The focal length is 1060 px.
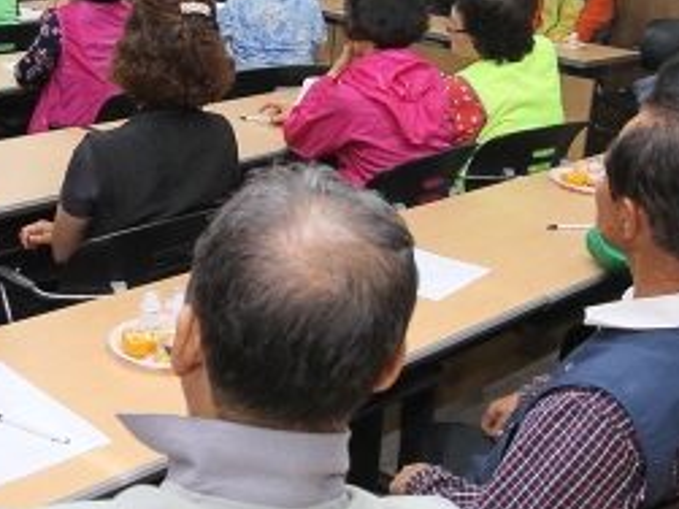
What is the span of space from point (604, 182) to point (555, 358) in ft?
7.13

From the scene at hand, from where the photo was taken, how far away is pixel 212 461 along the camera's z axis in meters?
0.90

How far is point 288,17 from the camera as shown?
471 centimetres

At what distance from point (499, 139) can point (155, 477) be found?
210 centimetres

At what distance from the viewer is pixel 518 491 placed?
1427 millimetres

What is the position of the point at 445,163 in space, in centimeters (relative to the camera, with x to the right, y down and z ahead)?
(32, -28, 328)

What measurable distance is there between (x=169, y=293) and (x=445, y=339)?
560 millimetres

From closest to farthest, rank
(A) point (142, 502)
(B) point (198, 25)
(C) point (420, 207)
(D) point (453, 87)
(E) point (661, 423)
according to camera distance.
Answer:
(A) point (142, 502)
(E) point (661, 423)
(B) point (198, 25)
(C) point (420, 207)
(D) point (453, 87)

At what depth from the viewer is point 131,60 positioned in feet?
8.14

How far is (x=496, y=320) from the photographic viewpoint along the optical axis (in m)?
2.27

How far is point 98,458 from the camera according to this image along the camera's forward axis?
161 centimetres

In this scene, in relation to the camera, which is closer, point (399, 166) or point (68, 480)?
point (68, 480)

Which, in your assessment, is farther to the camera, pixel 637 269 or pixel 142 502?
pixel 637 269

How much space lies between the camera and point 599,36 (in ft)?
21.8

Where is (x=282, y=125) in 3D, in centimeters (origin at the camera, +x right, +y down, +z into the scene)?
(-20, -45, 369)

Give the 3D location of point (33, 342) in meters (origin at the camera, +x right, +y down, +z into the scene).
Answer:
(-0.57, 0.16, 1.93)

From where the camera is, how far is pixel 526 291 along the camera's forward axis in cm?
242

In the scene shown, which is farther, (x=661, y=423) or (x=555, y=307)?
(x=555, y=307)

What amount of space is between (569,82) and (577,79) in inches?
2.8

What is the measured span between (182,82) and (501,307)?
2.97 ft

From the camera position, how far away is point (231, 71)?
8.74 feet

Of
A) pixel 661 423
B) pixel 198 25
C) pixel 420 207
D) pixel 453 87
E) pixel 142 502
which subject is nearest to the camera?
pixel 142 502

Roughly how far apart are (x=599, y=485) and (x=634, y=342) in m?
0.20
